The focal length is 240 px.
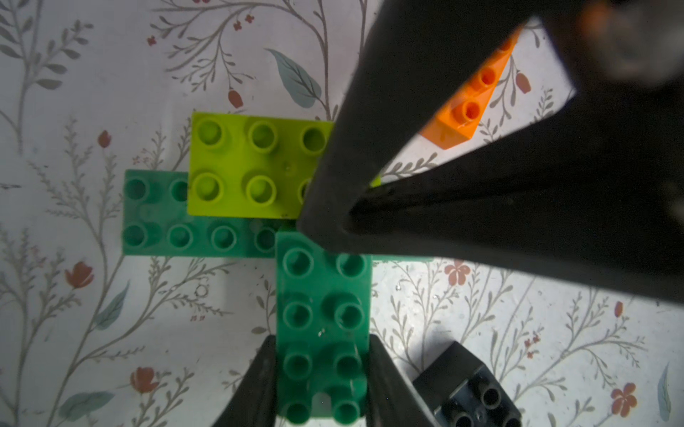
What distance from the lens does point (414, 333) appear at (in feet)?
0.392

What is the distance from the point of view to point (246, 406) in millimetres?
61

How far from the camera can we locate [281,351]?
7.8 centimetres

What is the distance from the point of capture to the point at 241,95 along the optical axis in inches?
4.28

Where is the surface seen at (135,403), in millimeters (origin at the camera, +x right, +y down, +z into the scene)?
(-83, 79, 104)

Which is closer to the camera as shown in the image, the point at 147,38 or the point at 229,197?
the point at 229,197

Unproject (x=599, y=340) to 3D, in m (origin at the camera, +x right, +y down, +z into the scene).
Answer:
(0.152, 0.067, 0.132)

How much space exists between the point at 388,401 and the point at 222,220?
0.080 m

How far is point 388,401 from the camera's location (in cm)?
6.2

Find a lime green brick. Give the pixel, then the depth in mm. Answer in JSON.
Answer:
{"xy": [255, 166], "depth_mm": 79}

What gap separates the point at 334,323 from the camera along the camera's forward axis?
0.078 m

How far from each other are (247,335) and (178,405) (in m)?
0.042

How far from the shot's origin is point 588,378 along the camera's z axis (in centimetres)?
13.2

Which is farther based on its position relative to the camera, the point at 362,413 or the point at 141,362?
the point at 141,362

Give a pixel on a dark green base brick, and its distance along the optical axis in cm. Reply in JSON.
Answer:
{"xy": [173, 221], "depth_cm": 9.8}

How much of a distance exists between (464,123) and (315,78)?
0.070 meters

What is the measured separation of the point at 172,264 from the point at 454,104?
142 millimetres

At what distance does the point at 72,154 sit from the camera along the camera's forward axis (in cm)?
10.2
